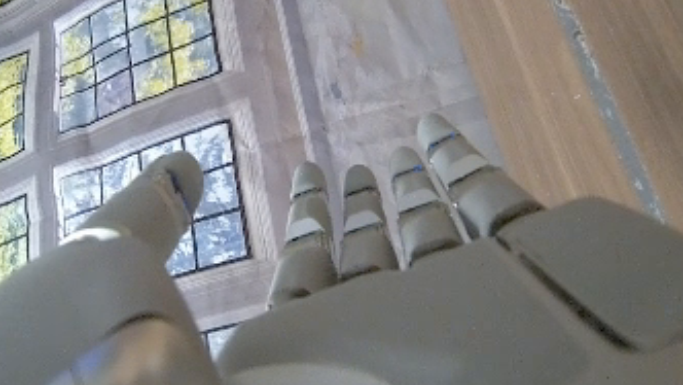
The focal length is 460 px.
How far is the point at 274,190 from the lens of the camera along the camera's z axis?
1.793ft

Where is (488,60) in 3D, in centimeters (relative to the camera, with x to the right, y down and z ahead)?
(14.2, -12.0, 46.2)

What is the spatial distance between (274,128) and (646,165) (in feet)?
1.31

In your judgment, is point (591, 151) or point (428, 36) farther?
point (428, 36)

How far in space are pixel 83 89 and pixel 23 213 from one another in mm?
188

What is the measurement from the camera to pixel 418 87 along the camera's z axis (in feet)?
1.81

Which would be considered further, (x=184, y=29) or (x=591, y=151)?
(x=184, y=29)

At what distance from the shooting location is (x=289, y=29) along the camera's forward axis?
23.03 inches

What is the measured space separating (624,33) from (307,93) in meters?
0.39

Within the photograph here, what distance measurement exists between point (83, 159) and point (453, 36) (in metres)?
0.52

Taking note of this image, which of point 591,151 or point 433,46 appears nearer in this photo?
point 591,151

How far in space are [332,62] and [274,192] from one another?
16.6 centimetres

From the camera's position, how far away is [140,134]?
1.956 ft

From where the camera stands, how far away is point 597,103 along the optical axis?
273 millimetres

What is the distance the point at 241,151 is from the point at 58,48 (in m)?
0.37

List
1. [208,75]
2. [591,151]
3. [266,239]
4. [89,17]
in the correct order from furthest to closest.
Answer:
[89,17]
[208,75]
[266,239]
[591,151]

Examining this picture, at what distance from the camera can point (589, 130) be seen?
29.5cm

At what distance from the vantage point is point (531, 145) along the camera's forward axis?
0.41 meters

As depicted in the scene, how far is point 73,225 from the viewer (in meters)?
0.60

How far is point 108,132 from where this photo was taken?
0.61m

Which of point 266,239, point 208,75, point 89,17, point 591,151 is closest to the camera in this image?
point 591,151

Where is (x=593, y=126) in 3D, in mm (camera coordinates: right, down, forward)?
(147, -37, 288)

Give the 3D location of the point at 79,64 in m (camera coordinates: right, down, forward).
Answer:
(-0.401, -0.179, 0.649)
